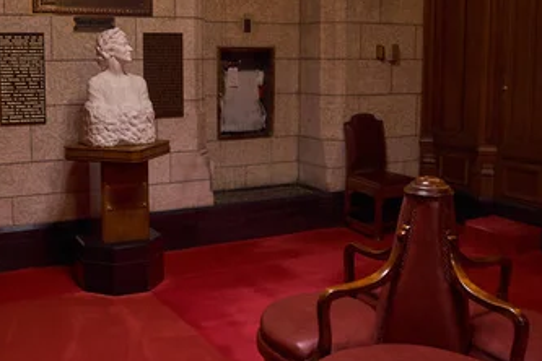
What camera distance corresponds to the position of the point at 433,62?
6.37 m

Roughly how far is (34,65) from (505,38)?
3.61 m

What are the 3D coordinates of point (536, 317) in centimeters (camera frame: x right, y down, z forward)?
(105, 54, 300)

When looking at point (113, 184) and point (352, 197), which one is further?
point (352, 197)

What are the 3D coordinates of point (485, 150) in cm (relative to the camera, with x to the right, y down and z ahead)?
(173, -25, 600)

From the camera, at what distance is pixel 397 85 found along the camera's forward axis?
6367mm

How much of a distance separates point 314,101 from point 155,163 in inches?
63.6

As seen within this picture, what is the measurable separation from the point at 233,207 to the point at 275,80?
1.24 metres

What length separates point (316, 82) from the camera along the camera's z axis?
20.1 ft

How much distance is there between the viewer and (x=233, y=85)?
6.02 m

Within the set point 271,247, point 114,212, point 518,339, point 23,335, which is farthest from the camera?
point 271,247

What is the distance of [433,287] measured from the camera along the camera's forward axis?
2.73 metres

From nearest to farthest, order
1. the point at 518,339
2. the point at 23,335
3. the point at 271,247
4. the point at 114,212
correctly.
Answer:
the point at 518,339 < the point at 23,335 < the point at 114,212 < the point at 271,247

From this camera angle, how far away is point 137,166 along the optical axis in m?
4.49

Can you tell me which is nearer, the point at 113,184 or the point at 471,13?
the point at 113,184

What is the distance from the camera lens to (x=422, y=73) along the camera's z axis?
6489mm

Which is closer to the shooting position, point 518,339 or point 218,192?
point 518,339

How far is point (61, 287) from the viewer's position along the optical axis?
15.0 ft

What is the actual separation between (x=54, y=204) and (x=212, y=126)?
155cm

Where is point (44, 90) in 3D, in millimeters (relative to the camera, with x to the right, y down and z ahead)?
(-1535, -612, 4792)

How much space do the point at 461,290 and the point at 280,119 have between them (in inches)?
149

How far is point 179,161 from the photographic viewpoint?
5.37 meters

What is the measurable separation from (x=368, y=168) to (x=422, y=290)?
3.42 meters
